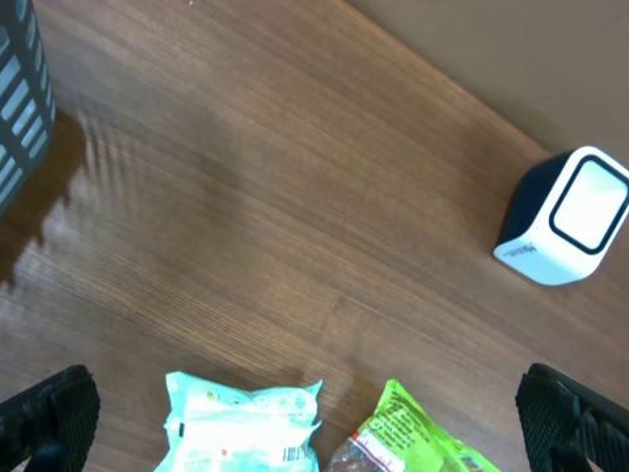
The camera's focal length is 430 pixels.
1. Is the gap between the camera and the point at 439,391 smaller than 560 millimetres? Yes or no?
Yes.
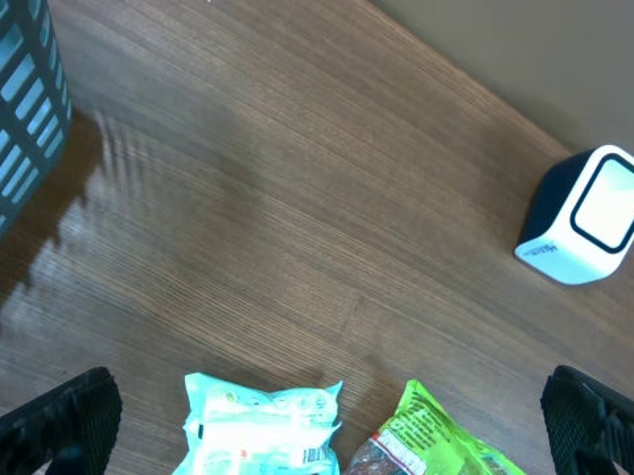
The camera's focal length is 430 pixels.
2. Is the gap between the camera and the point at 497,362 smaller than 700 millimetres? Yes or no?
Yes.
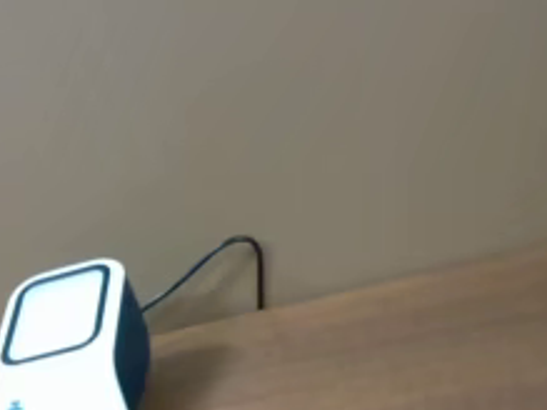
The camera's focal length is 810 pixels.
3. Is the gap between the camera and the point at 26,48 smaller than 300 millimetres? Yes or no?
No.
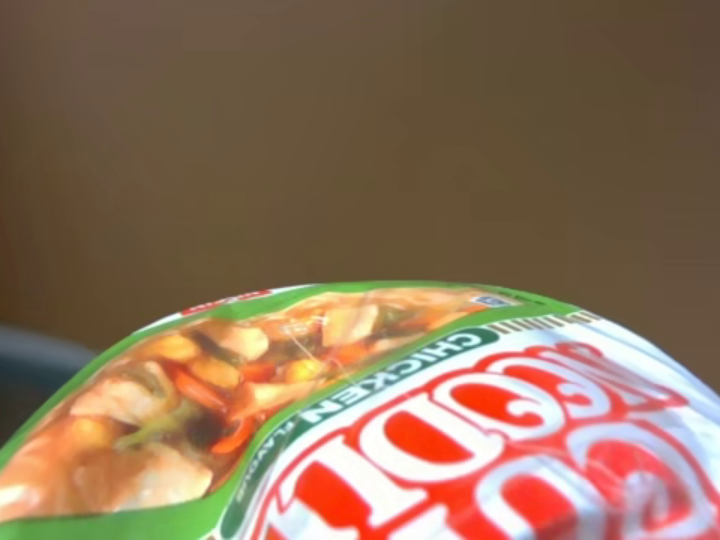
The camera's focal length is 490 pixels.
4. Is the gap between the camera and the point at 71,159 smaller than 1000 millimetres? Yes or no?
Yes.
